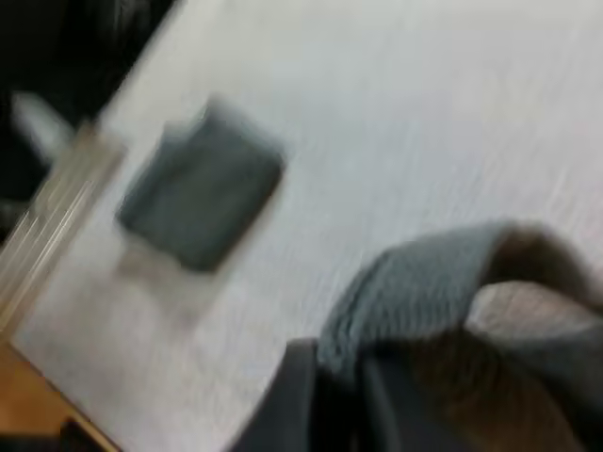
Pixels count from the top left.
Taking the spot at pixel (x=235, y=388) as the reference, the spot at pixel (x=180, y=218) is farther away by 86 mm.
The z-distance from the camera to the spot at pixel (x=395, y=182) is 479 mm.
Looking at the spot at pixel (x=91, y=324) and the spot at pixel (x=322, y=266), the camera sits closer to the spot at pixel (x=322, y=266).
The depth at the spot at pixel (x=529, y=191) is 427 mm.
The actual distance between the spot at pixel (x=529, y=191) and the spot at pixel (x=235, y=388) is close to 275 mm.
From the lens, the spot at pixel (x=154, y=337) is about 527 mm away.
Measured point to point, the spot at pixel (x=322, y=266) and the spot at pixel (x=154, y=337) are 174 mm apart.
